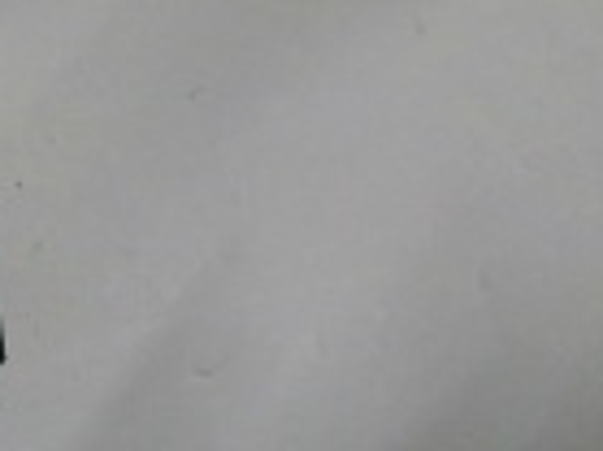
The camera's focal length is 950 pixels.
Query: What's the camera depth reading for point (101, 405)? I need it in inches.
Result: The z-distance from the camera to point (101, 405) is 5.9 inches.
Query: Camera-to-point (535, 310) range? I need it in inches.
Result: The camera's distance to point (535, 310) comes out to 5.3 inches.
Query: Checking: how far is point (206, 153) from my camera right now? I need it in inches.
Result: From the viewpoint of this photo, point (206, 153) is 7.0 inches away.
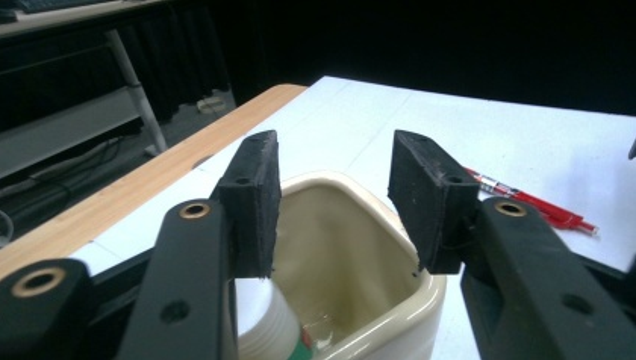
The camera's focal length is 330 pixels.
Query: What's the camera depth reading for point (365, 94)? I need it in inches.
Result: The z-distance from the camera to point (365, 94) is 18.9 inches.
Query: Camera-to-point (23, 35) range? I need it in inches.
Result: The camera's distance to point (23, 35) comes out to 29.8 inches.
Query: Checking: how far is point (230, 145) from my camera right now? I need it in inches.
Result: From the viewpoint of this photo, point (230, 145) is 15.5 inches away.
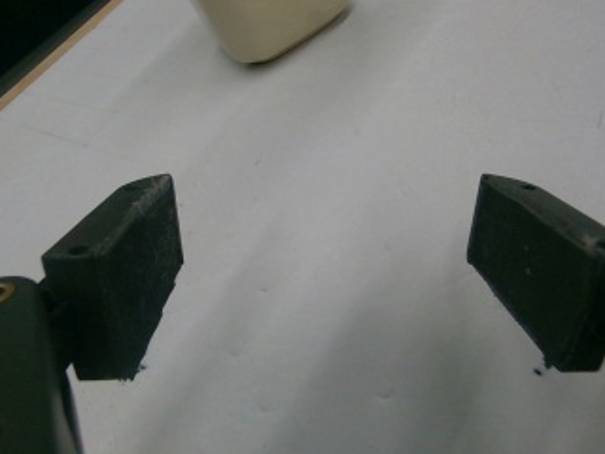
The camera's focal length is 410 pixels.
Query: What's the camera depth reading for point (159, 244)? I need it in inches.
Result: The z-distance from the camera to point (159, 244) is 3.9 inches.
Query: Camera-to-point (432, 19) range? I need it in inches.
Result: The camera's distance to point (432, 19) comes out to 8.0 inches.
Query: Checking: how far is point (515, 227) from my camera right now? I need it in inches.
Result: From the viewpoint of this photo, point (515, 227) is 3.5 inches away.
